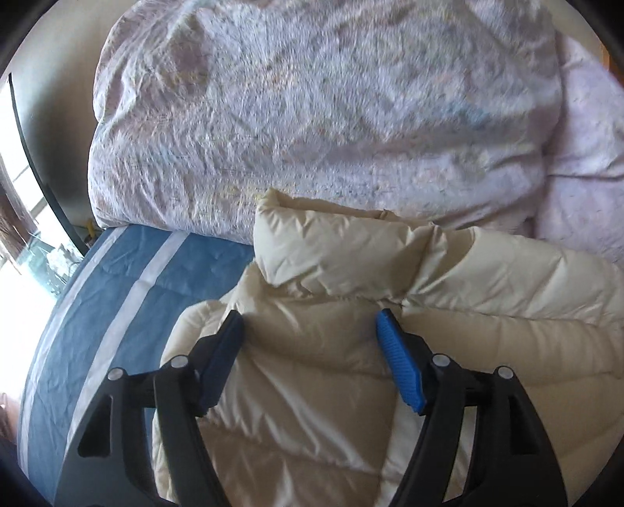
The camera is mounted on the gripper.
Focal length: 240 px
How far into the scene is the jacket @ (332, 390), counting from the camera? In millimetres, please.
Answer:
97
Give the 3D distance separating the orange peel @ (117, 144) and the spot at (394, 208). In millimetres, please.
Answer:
Can't see any orange peel.
